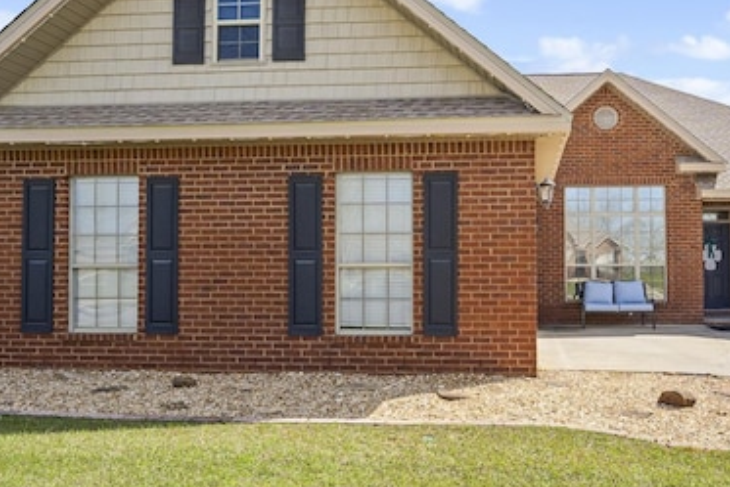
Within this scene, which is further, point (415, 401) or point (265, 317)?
point (265, 317)

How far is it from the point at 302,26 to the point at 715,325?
10999 mm

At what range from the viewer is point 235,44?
1050 centimetres

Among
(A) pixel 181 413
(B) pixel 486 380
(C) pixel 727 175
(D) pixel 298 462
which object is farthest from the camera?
(C) pixel 727 175

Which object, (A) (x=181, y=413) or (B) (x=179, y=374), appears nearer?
(A) (x=181, y=413)

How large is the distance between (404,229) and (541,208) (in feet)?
25.0

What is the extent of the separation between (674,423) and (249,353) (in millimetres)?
5424

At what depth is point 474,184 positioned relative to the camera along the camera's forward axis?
9.48 m

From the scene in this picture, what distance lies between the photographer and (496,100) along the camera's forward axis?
31.1ft

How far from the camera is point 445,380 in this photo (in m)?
9.23

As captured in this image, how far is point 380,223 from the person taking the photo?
9.86 metres

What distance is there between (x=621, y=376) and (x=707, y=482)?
450cm

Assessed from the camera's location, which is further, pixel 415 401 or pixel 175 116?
pixel 175 116

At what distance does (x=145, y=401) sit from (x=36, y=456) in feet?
7.07

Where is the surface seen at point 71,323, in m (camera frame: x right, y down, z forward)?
(-3.85, 1.06, 10.68)

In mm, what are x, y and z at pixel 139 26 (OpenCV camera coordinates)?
(-3020, -2959, 10705)

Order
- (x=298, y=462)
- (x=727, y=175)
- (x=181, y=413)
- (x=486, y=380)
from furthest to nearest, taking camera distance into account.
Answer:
1. (x=727, y=175)
2. (x=486, y=380)
3. (x=181, y=413)
4. (x=298, y=462)

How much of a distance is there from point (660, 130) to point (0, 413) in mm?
13548

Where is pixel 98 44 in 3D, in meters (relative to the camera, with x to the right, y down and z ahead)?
(-3.58, -2.73, 10.81)

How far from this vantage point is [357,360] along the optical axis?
984cm

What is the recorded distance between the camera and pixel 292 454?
6.03m

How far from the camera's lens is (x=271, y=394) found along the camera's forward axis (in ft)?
28.4

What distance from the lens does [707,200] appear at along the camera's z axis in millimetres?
16681
